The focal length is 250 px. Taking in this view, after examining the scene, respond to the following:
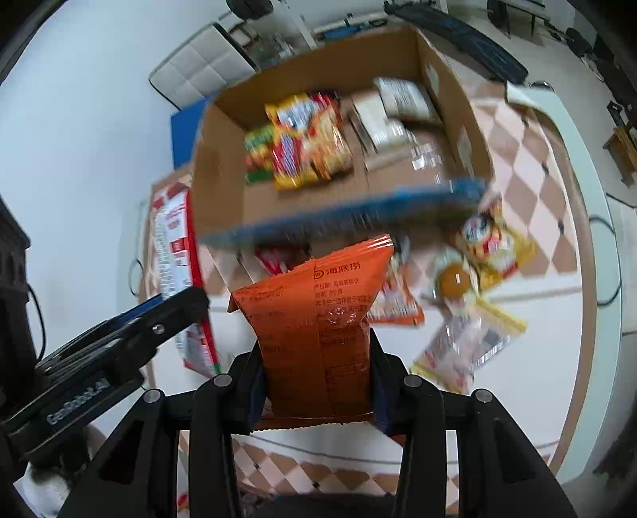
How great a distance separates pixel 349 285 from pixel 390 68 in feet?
1.266

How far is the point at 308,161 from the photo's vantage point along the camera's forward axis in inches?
12.78

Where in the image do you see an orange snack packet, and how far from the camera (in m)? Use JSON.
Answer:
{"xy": [315, 327], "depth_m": 0.087}

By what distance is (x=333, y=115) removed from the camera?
31.8cm

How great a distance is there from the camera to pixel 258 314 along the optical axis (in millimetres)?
91

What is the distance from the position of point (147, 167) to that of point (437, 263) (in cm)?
92.6

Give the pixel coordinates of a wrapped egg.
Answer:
(454, 279)

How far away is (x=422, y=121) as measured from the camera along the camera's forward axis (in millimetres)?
283

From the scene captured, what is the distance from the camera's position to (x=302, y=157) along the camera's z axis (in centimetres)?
32.7

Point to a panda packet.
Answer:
(494, 243)

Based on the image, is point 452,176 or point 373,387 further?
point 452,176

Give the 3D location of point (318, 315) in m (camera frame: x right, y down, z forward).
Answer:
(-0.001, 0.017, 0.087)

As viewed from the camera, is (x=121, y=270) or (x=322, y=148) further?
(x=121, y=270)

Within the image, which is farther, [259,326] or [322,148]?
[322,148]

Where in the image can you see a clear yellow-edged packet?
(466, 351)

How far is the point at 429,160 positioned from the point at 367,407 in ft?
1.022

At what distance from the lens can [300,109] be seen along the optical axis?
332 millimetres

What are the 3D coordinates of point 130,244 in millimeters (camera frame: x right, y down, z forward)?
(-612, -77, 606)

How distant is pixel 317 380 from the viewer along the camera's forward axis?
0.294 ft

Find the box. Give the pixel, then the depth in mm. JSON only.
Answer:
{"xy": [223, 187], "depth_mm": 352}

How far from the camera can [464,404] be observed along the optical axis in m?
0.066

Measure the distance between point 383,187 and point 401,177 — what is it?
0.094ft
